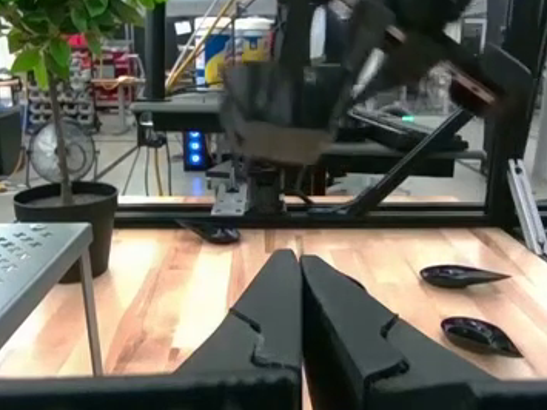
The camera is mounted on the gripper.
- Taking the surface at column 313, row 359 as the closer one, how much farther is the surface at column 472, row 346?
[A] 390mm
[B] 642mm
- A
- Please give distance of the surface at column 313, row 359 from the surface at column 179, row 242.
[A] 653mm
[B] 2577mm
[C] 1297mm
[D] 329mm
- A
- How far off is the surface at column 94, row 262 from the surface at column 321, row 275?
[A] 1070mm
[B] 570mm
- B
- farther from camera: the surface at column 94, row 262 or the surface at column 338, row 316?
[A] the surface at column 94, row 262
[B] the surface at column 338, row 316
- A
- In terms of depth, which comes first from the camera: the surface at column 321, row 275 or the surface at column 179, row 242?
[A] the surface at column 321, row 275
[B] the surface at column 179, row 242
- A
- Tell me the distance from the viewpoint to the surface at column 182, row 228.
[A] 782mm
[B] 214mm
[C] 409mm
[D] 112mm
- A
